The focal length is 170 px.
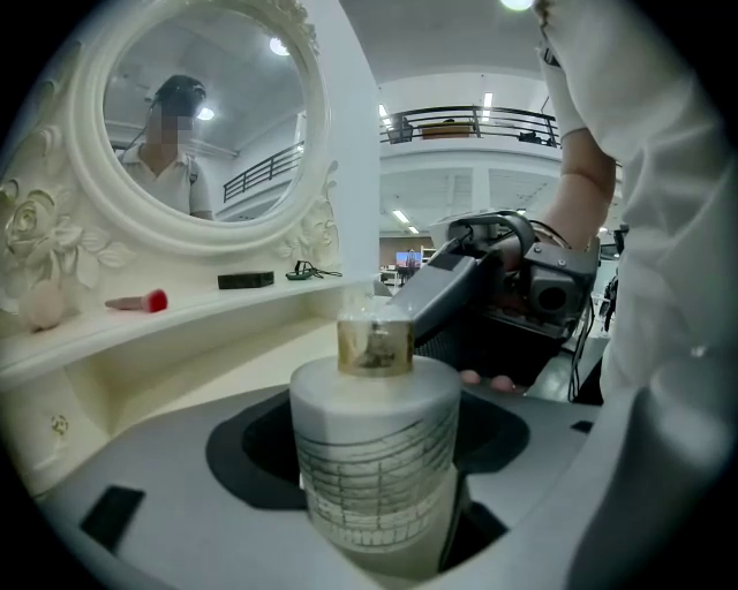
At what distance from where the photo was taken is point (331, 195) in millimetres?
442

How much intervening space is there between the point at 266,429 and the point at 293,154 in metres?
4.59

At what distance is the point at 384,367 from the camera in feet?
0.26

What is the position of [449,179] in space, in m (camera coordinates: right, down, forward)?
(1.314, -1.917, 2.412)

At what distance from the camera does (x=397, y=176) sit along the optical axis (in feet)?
8.50

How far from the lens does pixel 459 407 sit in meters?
0.07

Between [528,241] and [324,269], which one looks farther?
[324,269]

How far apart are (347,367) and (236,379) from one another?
0.530 feet

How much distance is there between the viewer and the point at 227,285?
19.1cm

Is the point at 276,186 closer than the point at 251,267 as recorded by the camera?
No

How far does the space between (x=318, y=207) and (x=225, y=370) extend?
1.277 ft

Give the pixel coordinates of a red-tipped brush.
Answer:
[138,302]

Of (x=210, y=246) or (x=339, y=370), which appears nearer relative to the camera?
(x=339, y=370)

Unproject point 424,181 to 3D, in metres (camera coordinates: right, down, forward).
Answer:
(0.962, -1.975, 2.630)

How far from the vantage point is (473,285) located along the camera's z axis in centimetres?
10.0

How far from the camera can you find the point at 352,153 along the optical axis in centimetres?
52.7

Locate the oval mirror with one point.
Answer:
(196, 127)

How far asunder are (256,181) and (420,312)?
17.585 ft

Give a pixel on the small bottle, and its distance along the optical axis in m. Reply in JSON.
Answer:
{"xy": [375, 449], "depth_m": 0.056}

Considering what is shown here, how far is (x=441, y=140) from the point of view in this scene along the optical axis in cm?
195.8

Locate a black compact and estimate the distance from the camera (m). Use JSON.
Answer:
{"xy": [246, 279], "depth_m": 0.198}
